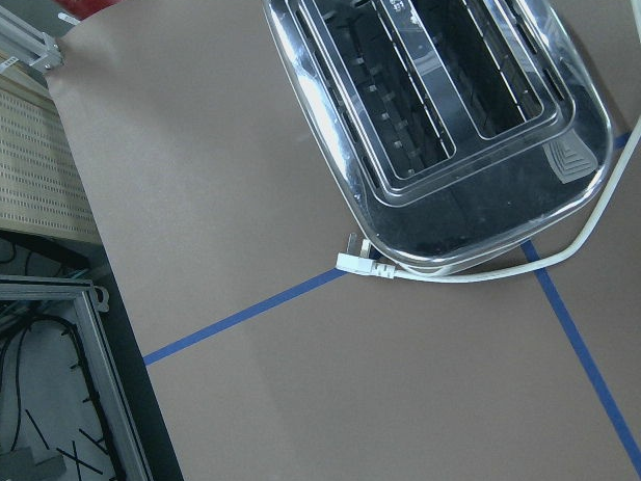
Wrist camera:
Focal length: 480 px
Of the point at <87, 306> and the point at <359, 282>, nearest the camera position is the point at <359, 282>.
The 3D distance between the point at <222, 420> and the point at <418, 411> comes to 19.6 cm.
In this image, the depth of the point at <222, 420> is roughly 48.9 cm.
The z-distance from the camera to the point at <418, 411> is 44.4 cm.
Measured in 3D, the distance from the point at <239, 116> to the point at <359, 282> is 22.1 cm.
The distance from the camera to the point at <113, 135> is 55.8 cm.
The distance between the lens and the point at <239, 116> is 52.2 cm.
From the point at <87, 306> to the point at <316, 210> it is 111.5 cm.
